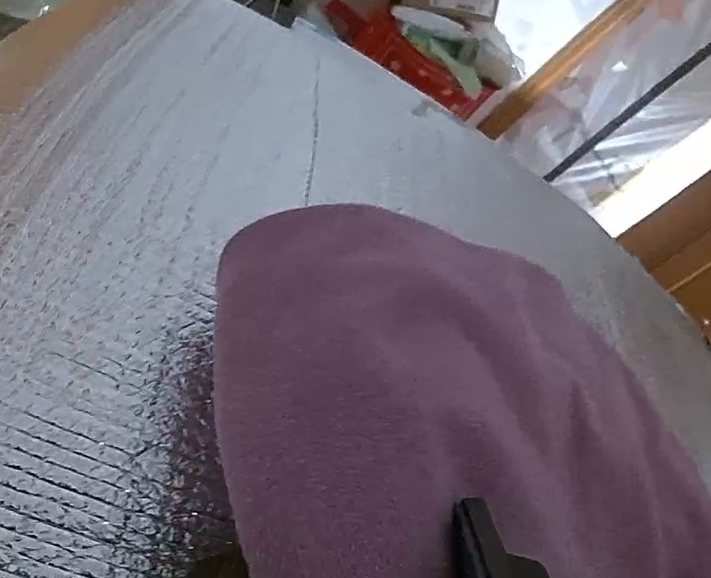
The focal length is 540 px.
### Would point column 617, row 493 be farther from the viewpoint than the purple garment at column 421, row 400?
Yes

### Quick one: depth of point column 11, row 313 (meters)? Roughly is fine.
0.13 meters

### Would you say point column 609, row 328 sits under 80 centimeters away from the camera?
Yes

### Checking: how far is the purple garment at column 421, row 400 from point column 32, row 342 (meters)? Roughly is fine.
0.10 meters

